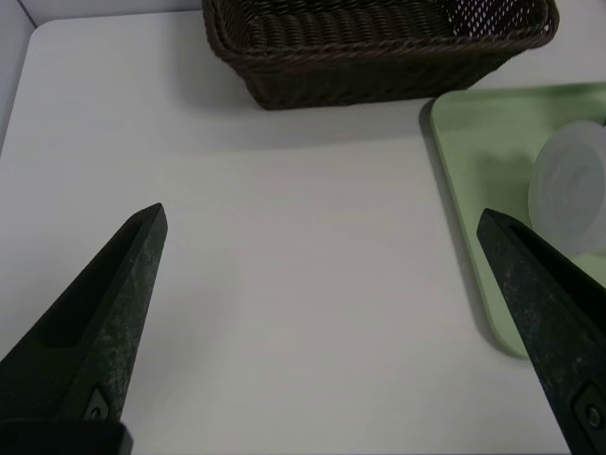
In terms of distance to the camera, between the spot at <75, 405> and the spot at <577, 44> the larger belongs to the spot at <577, 44>.
The camera is separated from the spot at <244, 416> by 30.4 centimeters.
Measured from the camera, the closer of the spot at <469, 247> and the spot at <115, 92> is the spot at <469, 247>.
In this image, the depth of the spot at <124, 134> is roughly 41.2 centimeters.
The direct distance between the spot at <115, 92> and the spot at <584, 98> works out to 49.1 centimeters.
In camera coordinates, the spot at <584, 98> has a depth of 44.5 centimeters.
